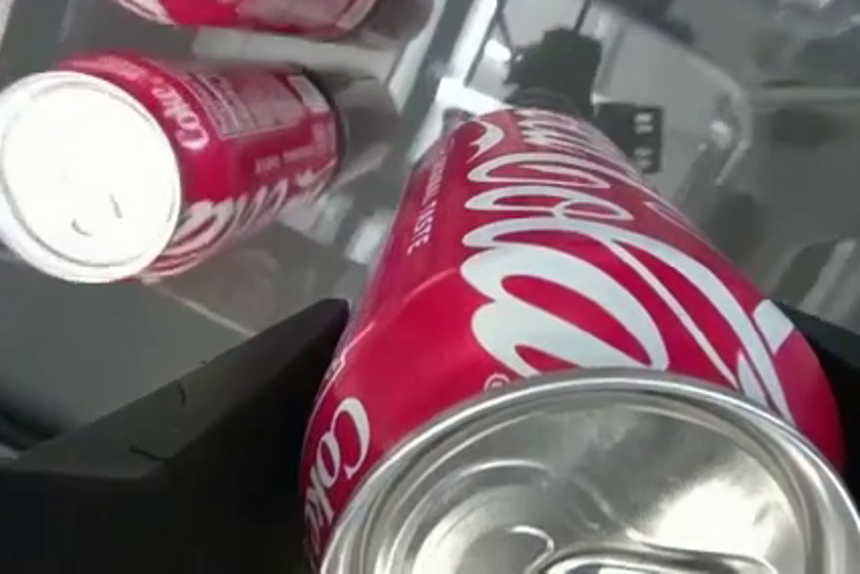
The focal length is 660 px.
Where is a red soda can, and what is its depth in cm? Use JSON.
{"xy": [144, 156], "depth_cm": 16.5}
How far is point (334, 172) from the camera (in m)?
0.288
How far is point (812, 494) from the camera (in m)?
0.065
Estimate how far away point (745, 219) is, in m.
0.284
